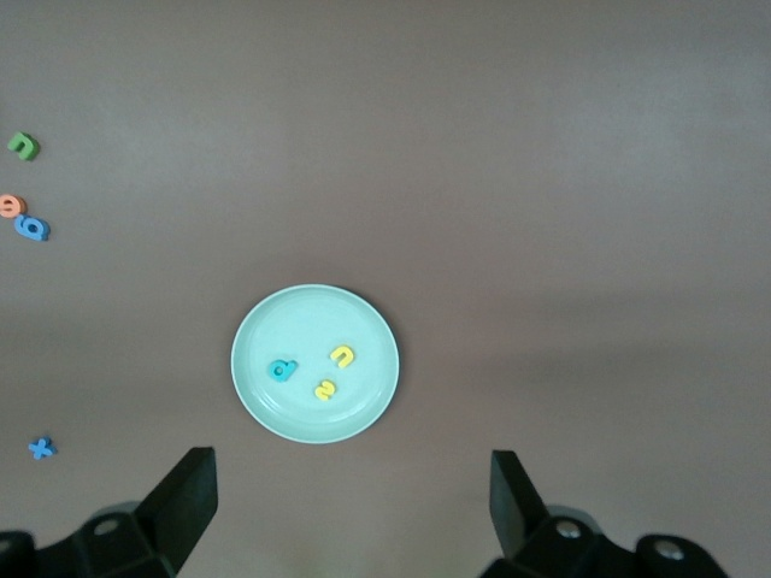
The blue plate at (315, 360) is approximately 19.7cm in width.
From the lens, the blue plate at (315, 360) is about 57.2cm away.
